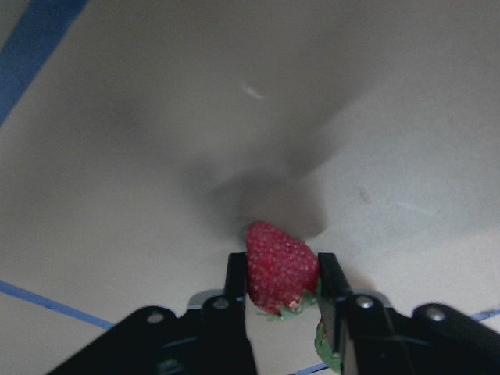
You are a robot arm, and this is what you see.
the small red green-capped strawberry breadth (millimetres): 28
the small red green-capped strawberry z distance from camera (millimetres): 140
